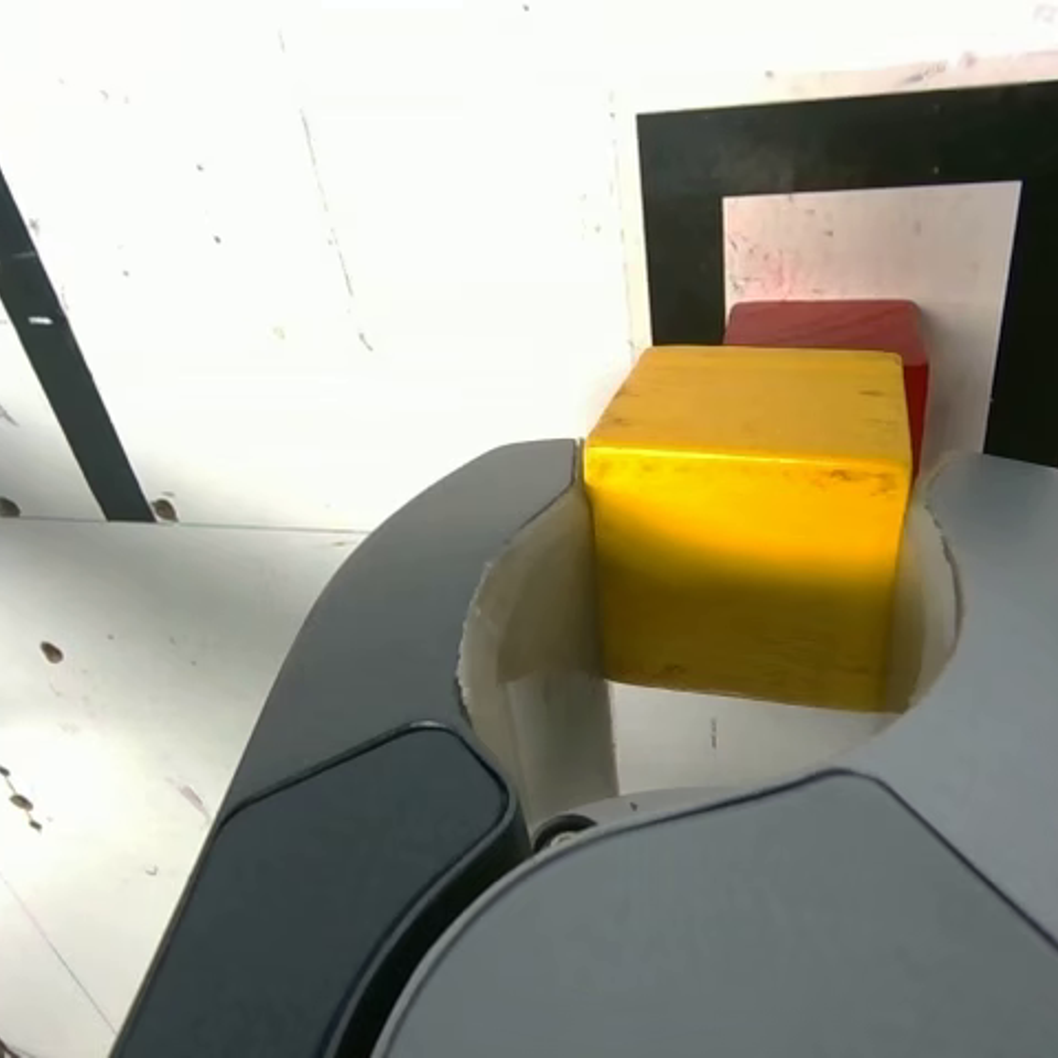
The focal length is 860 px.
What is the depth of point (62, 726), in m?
0.36
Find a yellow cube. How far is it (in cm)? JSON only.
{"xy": [757, 519], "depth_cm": 10.6}
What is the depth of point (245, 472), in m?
0.26
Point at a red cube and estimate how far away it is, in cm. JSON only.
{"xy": [836, 331], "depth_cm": 18.2}
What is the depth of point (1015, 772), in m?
0.06
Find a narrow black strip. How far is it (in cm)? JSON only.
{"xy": [9, 265], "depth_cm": 24.0}
